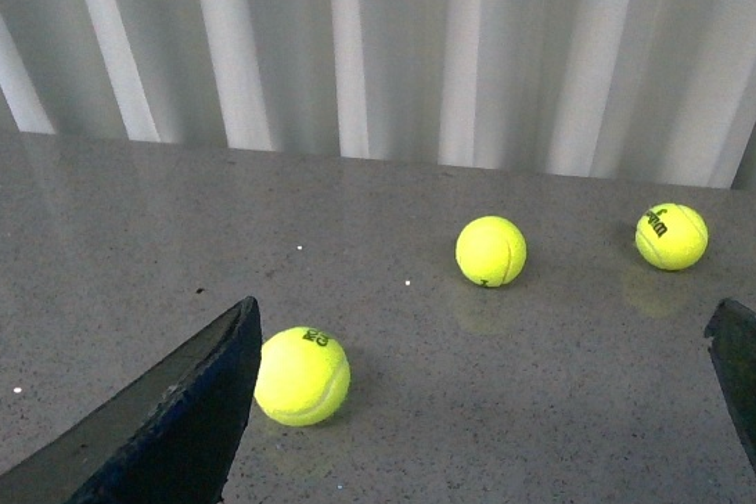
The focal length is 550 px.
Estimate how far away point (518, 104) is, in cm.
69.4
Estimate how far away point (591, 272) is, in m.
0.561
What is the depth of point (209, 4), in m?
0.638
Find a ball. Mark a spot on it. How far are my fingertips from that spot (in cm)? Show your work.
Where the fingertips would meet: pixel (480, 322), depth ≈ 10.2 cm
Ball: pixel (303, 374), depth ≈ 36.2 cm
Ahead = object depth − fingertip depth = 36.2 − 10.2 = 26.0 cm
Right of the fingertips ≈ -9.3 cm
Down from the fingertips ≈ 8.9 cm
Distance = √(ahead² + right² + down²) = √(26.0² + (-9.3)² + 8.9²) = 29.0 cm
